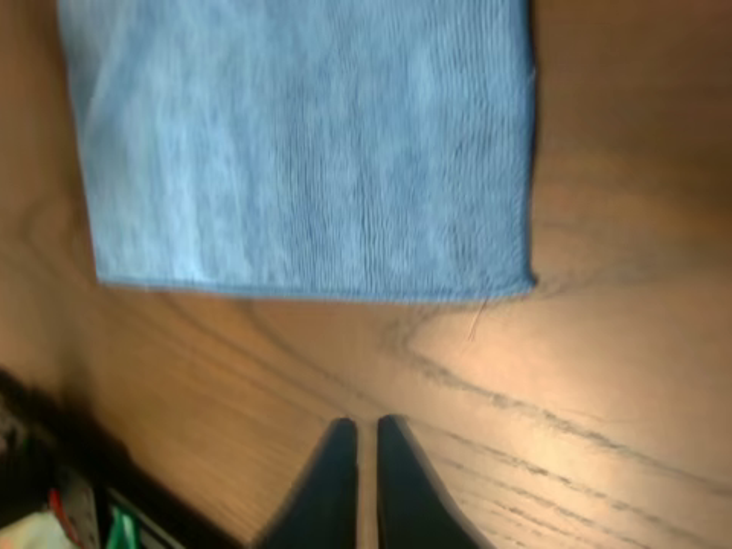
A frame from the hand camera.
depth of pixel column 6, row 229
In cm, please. 45.6 centimetres
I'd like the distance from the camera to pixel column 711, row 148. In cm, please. 12.5 centimetres
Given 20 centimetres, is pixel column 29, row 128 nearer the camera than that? nope
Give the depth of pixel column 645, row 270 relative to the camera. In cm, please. 13.9 centimetres
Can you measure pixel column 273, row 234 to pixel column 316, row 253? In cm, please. 2.8 centimetres
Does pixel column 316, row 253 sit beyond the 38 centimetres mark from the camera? nope
